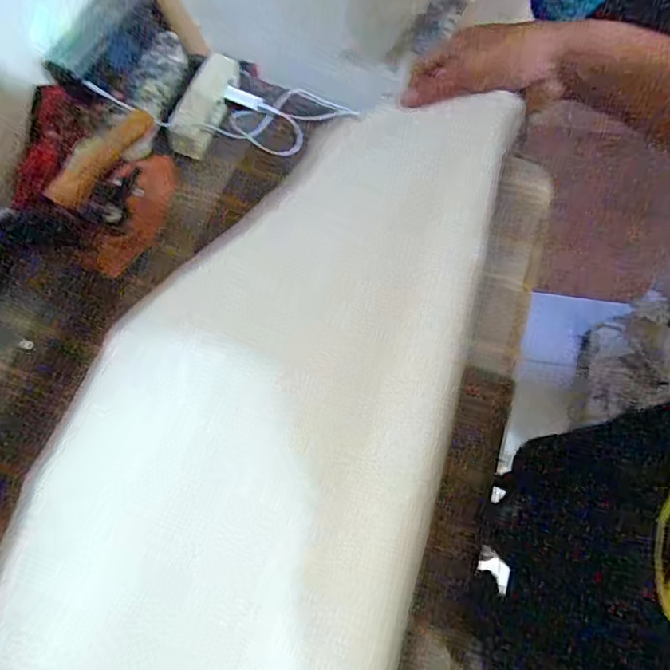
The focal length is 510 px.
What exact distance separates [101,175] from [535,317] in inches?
50.98

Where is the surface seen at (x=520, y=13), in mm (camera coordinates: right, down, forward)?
(270, -469, 744)

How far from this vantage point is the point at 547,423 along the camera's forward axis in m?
1.49

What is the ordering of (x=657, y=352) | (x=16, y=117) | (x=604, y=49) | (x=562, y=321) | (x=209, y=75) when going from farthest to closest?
(x=562, y=321) → (x=657, y=352) → (x=209, y=75) → (x=16, y=117) → (x=604, y=49)

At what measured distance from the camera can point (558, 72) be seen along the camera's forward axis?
16.18 inches

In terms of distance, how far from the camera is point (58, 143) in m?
0.69

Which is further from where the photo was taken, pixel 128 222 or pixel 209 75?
pixel 209 75

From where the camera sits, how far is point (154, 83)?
744mm

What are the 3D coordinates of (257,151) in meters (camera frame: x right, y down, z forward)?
(-0.115, -0.272, 0.759)

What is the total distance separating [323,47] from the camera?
0.91 m

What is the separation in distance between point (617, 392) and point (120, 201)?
125.1 centimetres

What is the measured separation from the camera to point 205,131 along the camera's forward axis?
0.76 m

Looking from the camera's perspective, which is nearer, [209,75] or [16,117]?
[16,117]

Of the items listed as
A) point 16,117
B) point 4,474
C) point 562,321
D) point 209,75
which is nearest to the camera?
point 4,474

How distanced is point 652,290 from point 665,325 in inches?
6.02

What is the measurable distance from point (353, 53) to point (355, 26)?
0.06 metres

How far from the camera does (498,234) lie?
718mm

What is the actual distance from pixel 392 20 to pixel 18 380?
29.56 inches

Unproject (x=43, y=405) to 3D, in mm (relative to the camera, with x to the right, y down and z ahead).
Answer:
(-354, 86, 622)

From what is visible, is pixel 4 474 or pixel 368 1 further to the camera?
pixel 368 1

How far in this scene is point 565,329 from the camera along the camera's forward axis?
59.94 inches

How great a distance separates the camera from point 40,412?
61.6 cm

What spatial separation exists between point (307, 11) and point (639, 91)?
617mm
